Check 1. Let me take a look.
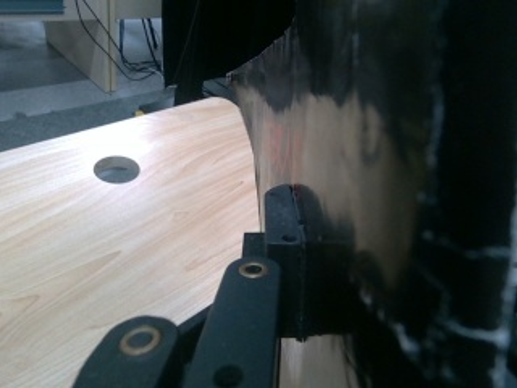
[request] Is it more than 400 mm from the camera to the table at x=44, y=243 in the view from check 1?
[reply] no
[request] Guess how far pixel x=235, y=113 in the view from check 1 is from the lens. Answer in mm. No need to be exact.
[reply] 571 mm
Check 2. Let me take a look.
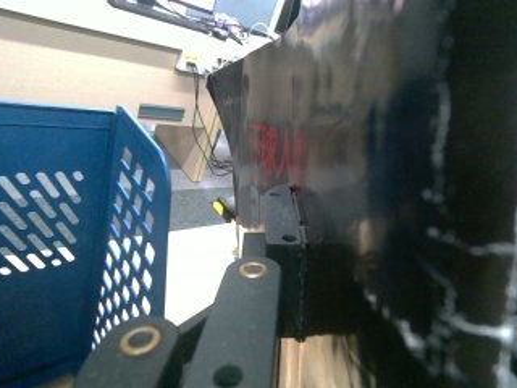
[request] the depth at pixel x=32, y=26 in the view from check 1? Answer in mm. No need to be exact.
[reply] 2003 mm
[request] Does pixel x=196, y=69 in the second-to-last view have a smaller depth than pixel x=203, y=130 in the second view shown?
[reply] yes
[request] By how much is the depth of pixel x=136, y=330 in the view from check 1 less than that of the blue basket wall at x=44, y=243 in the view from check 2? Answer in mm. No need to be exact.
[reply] 197 mm
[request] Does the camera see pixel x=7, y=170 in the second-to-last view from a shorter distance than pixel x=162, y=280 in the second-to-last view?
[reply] no
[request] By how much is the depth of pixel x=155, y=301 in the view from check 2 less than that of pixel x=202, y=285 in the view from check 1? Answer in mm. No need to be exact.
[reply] 113 mm
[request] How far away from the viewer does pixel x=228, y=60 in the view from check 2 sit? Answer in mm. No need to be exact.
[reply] 1647 mm
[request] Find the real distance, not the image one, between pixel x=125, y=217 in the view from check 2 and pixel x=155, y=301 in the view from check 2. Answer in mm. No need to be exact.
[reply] 64 mm
